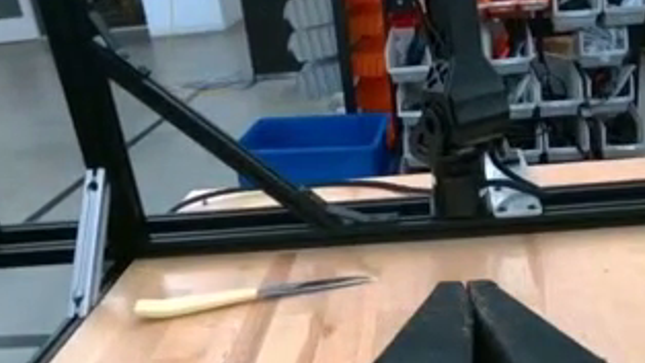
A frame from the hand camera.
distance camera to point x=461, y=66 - 0.61 meters
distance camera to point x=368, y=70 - 2.66 meters
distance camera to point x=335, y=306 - 0.59 meters
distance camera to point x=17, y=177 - 3.62 meters
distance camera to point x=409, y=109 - 2.30 meters
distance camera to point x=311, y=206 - 0.69 meters
